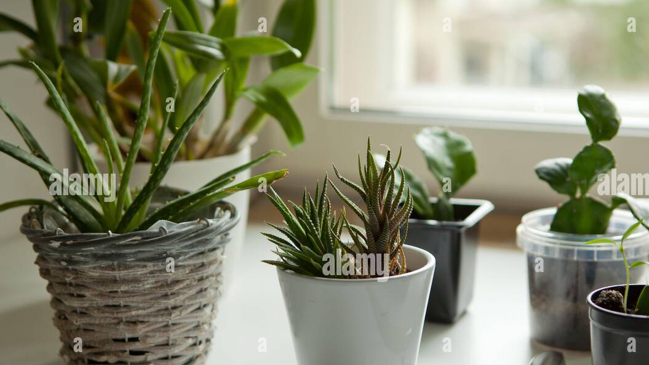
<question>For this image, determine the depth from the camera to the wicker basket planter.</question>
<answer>870 mm.</answer>
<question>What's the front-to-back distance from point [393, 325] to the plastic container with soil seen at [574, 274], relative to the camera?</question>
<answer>128 mm.</answer>
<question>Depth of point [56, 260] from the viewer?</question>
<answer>864 mm.</answer>
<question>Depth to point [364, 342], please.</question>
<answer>835 mm.</answer>
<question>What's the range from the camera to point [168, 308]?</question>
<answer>887 mm.</answer>
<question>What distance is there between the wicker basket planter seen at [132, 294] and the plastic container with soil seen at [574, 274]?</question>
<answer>331 mm.</answer>
